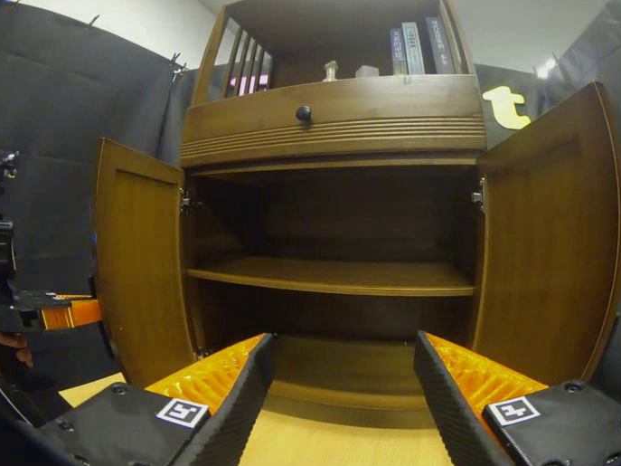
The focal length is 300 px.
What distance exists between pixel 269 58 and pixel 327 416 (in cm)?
120.1

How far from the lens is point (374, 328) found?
0.790 m

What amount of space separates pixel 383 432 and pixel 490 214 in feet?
1.760

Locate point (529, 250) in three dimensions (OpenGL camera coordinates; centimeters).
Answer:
(20.8, -2.3, -22.2)

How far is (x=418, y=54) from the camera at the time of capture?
49.8cm

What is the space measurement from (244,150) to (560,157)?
0.452 m

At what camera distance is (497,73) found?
1001 millimetres

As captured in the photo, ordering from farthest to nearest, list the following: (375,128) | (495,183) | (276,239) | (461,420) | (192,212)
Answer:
(276,239)
(192,212)
(375,128)
(495,183)
(461,420)

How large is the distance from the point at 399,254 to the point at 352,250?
0.431 ft

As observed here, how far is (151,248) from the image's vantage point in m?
0.439

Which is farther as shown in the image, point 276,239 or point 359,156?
point 276,239

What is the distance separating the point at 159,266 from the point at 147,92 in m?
1.084

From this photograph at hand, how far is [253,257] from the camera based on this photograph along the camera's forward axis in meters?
0.723

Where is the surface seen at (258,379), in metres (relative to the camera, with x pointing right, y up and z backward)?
(-0.026, -0.077, -0.118)

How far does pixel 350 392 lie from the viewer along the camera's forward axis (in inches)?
19.91

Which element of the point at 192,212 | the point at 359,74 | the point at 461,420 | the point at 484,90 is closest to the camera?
the point at 461,420

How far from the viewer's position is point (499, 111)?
0.965 meters

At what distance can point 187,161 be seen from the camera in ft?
1.685

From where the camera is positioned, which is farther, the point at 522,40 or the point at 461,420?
the point at 522,40

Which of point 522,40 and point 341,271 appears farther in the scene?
point 522,40

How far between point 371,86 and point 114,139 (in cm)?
106.0

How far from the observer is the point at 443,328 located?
723 millimetres

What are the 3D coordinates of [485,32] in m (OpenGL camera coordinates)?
(0.946, 1.278, -1.027)
